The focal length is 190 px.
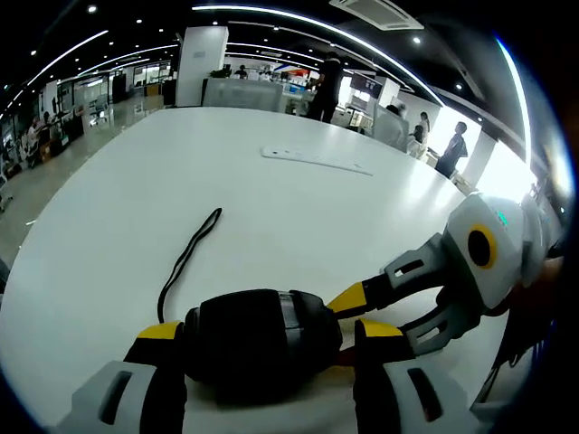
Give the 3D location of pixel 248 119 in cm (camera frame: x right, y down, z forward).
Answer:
(-10.5, -37.1, 57.4)

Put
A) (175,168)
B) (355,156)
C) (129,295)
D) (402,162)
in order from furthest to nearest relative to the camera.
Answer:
(402,162) → (355,156) → (175,168) → (129,295)

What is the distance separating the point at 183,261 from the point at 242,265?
0.196 ft

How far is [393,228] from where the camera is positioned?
0.284 meters

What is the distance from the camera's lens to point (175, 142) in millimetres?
362

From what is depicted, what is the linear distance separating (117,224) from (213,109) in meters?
0.671

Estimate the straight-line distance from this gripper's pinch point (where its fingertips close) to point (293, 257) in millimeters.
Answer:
93

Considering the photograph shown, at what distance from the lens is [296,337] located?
6.7 cm

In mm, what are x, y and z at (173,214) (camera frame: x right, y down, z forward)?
(-130, -17, 211)

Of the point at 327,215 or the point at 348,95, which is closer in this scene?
the point at 327,215

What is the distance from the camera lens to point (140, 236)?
177 millimetres

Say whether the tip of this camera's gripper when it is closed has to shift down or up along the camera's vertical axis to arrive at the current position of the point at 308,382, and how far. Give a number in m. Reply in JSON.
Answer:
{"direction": "down", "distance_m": 0.062}

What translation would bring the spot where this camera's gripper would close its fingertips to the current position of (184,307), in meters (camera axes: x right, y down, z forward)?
(-0.084, 0.008, 0.024)

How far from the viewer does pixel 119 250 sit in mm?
156

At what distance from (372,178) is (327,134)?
0.310 metres

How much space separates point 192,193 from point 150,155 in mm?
179

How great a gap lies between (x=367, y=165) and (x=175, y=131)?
20.97 inches

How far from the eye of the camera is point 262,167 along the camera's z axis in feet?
1.085

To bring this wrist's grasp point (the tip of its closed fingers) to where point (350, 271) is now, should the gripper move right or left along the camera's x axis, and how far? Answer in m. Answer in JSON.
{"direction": "right", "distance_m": 0.077}

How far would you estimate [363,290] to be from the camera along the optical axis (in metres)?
0.139

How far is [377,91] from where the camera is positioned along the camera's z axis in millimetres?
3856

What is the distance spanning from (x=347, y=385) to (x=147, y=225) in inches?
10.36

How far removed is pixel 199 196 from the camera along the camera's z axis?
0.798ft

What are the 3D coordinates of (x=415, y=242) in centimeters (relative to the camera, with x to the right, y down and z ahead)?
(23.6, 2.4, 27.1)

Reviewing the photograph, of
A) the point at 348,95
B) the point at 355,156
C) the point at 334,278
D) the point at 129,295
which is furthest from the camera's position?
the point at 348,95

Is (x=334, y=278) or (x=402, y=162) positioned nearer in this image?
(x=334, y=278)

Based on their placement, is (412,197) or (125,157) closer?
(125,157)
